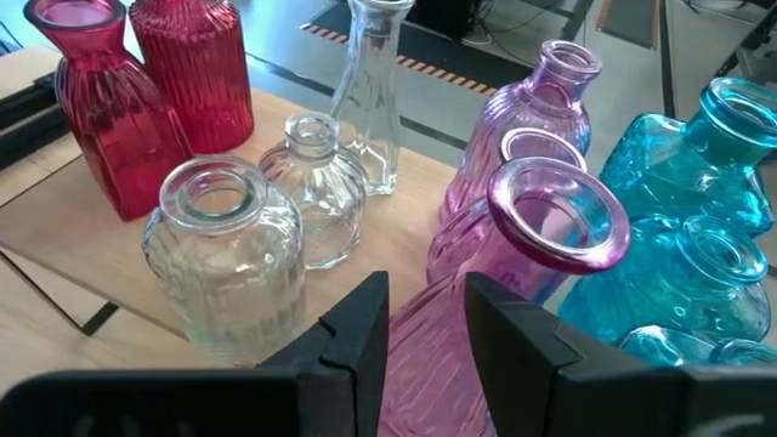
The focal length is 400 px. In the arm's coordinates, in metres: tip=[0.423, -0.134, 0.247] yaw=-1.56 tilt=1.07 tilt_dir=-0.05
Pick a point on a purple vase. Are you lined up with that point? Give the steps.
Purple vase: at (546, 206)
Spot straight below the gripper: (393, 402)
Error right in the picture ≈ 0.027 m
Error up in the picture ≈ 0.013 m
Picture right, in the arm's axes = (cos(yaw), sin(yaw)) = (cos(-1.56), sin(-1.56)) = (0.011, -1.000)
Picture up, in the arm's axes = (-sin(yaw), cos(yaw)) = (1.000, 0.011)
Move = error right × picture right + error up × picture up = 0.027 × (0.011, -1.000) + 0.013 × (1.000, 0.011) = (0.013, -0.027) m
New position = tip + move = (0.423, -0.134) + (0.013, -0.027) = (0.436, -0.161) m
Distance to move = √(0.013² + (-0.027)²) = 0.030 m
Lined up (within 0.02 m)? 0.030 ≥ 0.02, so no
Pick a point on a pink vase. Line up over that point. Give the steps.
Pink vase: at (527, 141)
Spot straight below the gripper: (393, 402)
Error right in the picture ≈ 0.047 m
Error up in the picture ≈ 0.077 m
Picture right, in the arm's axes = (cos(yaw), sin(yaw)) = (cos(-1.56), sin(-1.56)) = (0.011, -1.000)
Picture up, in the arm's axes = (-sin(yaw), cos(yaw)) = (1.000, 0.011)
Move = error right × picture right + error up × picture up = 0.047 × (0.011, -1.000) + 0.077 × (1.000, 0.011) = (0.078, -0.046) m
New position = tip + move = (0.423, -0.134) + (0.078, -0.046) = (0.501, -0.180) m
Distance to move = √(0.078² + (-0.046)²) = 0.091 m
Lined up before moving (within 0.02 m)? 0.091 ≥ 0.02, so no
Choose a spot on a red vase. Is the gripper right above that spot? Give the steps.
Red vase: at (125, 126)
Spot straight below the gripper: (393, 402)
Error right in the picture ≈ -0.146 m
Error up in the picture ≈ 0.110 m
Picture right, in the arm's axes = (cos(yaw), sin(yaw)) = (cos(-1.56), sin(-1.56)) = (0.011, -1.000)
Picture up, in the arm's axes = (-sin(yaw), cos(yaw)) = (1.000, 0.011)
Move = error right × picture right + error up × picture up = -0.146 × (0.011, -1.000) + 0.110 × (1.000, 0.011) = (0.108, 0.147) m
New position = tip + move = (0.423, -0.134) + (0.108, 0.147) = (0.531, 0.013) m
Distance to move = √(0.108² + 0.147²) = 0.182 m
Lined up (within 0.02 m)? 0.182 ≥ 0.02, so no
